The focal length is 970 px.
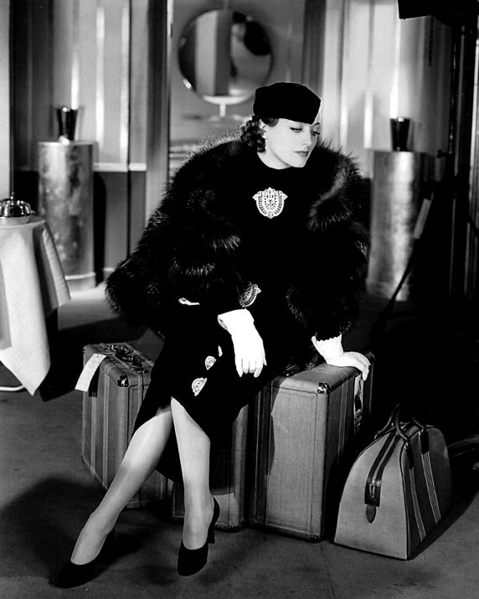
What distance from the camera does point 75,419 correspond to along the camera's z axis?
12.7 feet

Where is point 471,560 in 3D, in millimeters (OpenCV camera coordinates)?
(644, 724, 2707)

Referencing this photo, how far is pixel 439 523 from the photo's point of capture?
296cm

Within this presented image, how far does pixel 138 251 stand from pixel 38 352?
130cm

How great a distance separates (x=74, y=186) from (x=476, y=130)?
251 cm

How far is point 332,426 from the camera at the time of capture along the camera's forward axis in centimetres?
276

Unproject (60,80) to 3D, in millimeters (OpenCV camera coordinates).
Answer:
(-1187, -1456, 6461)

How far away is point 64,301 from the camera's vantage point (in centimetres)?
417

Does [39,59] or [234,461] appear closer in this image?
[234,461]

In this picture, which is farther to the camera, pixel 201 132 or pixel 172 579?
pixel 201 132

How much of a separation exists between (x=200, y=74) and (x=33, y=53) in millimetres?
1428

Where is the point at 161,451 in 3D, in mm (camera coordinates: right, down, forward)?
(-208, 402, 2582)

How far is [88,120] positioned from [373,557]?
455cm

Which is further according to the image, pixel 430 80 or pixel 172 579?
pixel 430 80

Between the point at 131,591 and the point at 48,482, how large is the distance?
82cm

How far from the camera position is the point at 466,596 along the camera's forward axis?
2.49 meters

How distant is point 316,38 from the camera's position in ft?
23.0

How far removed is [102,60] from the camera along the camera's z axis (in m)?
6.48

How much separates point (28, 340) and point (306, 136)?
5.71ft

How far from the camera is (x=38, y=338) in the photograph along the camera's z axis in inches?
154

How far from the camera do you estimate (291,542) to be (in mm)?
2783
